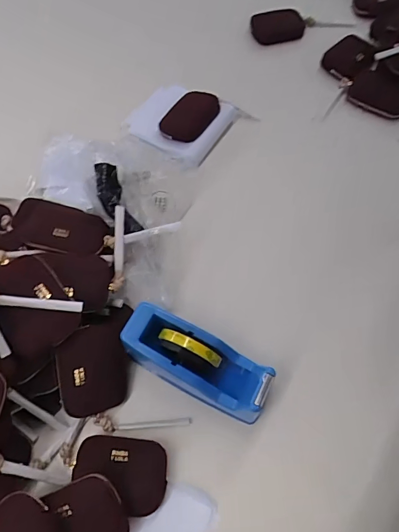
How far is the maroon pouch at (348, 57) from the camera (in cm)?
80.1
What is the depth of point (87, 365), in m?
0.50
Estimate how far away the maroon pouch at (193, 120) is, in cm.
70.4
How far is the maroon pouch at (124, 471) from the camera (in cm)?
46.9
